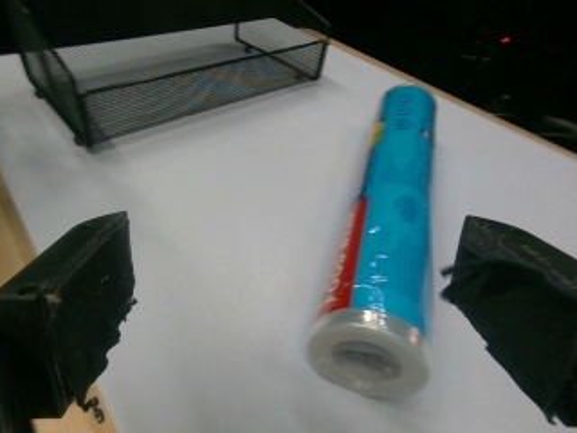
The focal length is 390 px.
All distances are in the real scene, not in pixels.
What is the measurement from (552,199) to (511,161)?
0.203 ft

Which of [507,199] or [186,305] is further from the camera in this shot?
[507,199]

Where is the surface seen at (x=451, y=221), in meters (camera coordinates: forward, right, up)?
(0.346, 0.137, -0.004)

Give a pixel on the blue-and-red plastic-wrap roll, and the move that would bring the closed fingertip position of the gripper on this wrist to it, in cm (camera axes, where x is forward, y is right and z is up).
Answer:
(388,224), offset (12.8, 6.1, 0.2)

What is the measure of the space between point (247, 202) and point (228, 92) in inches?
6.05

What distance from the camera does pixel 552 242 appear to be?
34.4 cm

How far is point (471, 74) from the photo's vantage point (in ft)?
5.947

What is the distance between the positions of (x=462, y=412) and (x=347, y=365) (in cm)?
7.2

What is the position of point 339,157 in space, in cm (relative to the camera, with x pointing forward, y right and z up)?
(39.5, 5.0, 5.8)

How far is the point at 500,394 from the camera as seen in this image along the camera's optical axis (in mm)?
236

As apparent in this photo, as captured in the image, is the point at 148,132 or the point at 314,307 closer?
the point at 314,307

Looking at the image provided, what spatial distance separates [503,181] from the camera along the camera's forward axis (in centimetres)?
40.4

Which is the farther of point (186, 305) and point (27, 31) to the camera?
point (27, 31)

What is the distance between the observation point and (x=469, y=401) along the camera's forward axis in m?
0.229

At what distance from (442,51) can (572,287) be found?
172.3 cm

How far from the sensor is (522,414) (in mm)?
229

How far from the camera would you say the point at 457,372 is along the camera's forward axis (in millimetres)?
241

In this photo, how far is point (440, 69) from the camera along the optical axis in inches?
63.95
